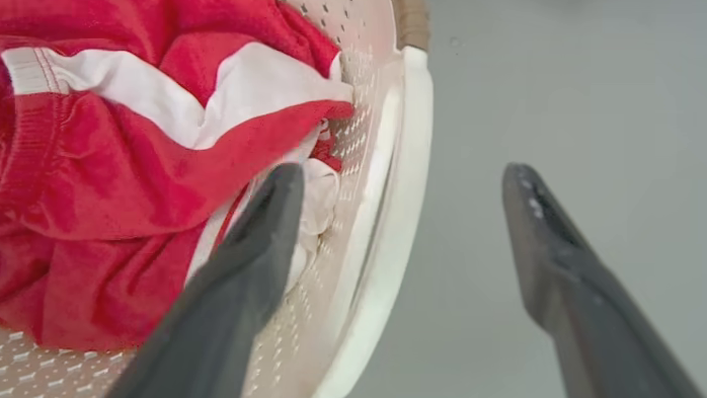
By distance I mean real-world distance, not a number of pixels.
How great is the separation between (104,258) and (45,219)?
0.033m

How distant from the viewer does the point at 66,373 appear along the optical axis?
25.0 cm

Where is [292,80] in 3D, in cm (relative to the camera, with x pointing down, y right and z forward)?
(-5.9, -3.1, 24.9)

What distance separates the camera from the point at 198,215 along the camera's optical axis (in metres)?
0.244

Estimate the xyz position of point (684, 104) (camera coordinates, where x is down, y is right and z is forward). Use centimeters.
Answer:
(-6.9, 24.3, 34.8)

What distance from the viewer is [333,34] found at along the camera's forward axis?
0.854ft

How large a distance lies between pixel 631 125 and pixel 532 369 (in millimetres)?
183

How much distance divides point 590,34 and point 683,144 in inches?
4.11

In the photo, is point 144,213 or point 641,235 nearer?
point 144,213

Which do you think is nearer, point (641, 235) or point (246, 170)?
point (246, 170)

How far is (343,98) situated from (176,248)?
0.357ft

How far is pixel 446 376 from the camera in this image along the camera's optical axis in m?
0.326

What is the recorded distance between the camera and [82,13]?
0.248m

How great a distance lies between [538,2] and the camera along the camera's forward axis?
34.6 centimetres

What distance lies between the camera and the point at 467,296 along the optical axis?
0.331 meters

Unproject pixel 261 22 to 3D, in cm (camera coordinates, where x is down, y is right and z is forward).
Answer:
(-9.0, -4.7, 25.4)

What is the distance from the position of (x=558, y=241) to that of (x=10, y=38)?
0.858 ft

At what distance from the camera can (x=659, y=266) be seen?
13.31 inches

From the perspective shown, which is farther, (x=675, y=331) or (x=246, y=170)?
(x=675, y=331)

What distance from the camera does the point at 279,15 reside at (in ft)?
0.835

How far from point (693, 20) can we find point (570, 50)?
0.106m
